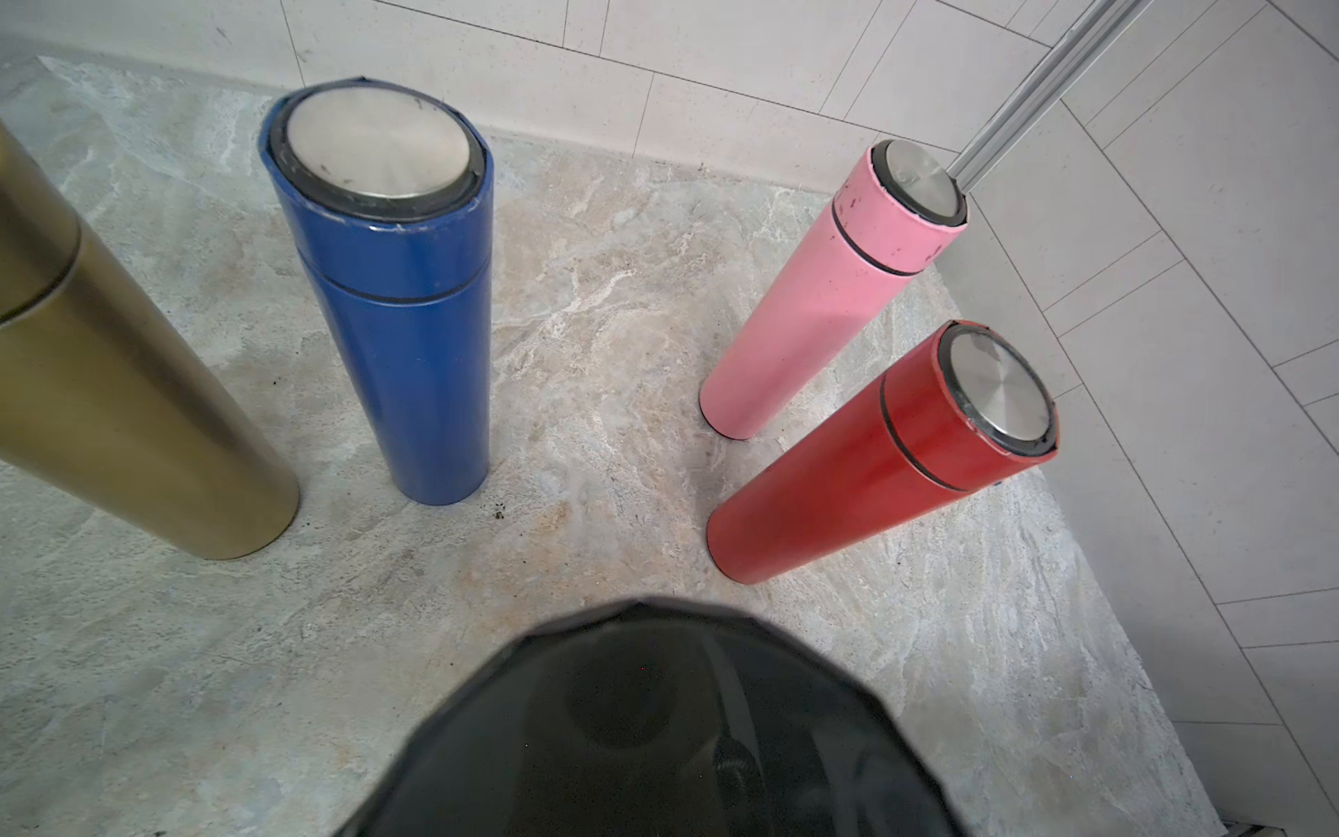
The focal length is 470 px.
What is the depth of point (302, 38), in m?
0.41
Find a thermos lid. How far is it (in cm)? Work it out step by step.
Pixel: (913, 176)
Edges: (877, 145), (964, 221)
Size in the image = sqrt((964 - 877)^2 + (221 - 145)^2) = 116 px
Real size ≈ 5.7 cm
Distance from the camera = focal length * real size / size in the image = 470 * 5.7 / 116 = 23.1 cm
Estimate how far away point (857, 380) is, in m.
0.49
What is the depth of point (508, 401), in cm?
36.1
